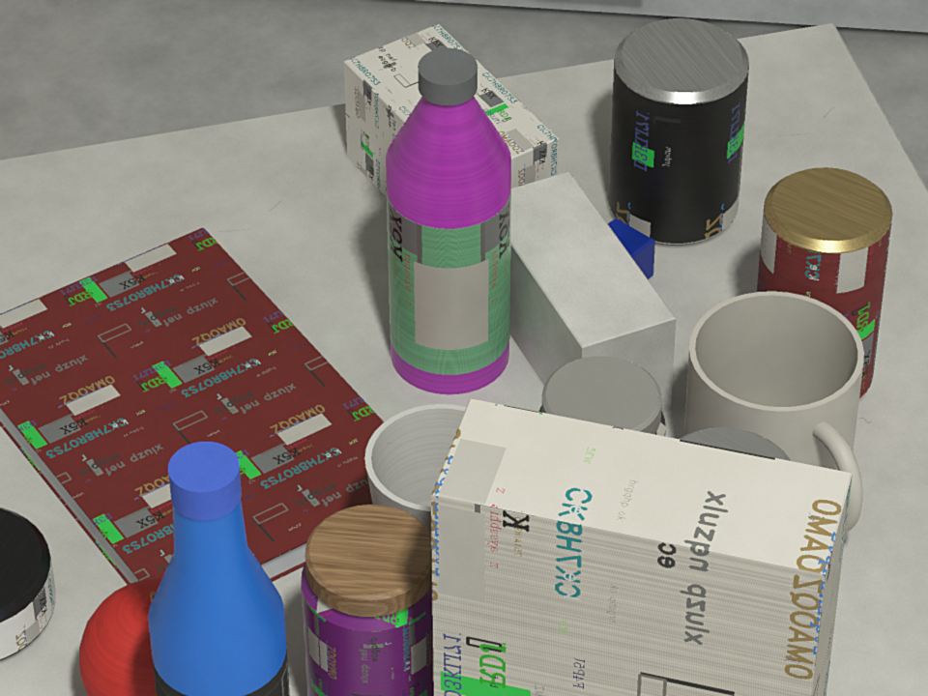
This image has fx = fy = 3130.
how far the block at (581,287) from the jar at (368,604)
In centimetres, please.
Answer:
29 cm.
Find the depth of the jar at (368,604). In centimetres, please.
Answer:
142 cm.
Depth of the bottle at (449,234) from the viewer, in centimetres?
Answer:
160 cm.
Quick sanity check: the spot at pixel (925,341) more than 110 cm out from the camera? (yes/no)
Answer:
Yes.
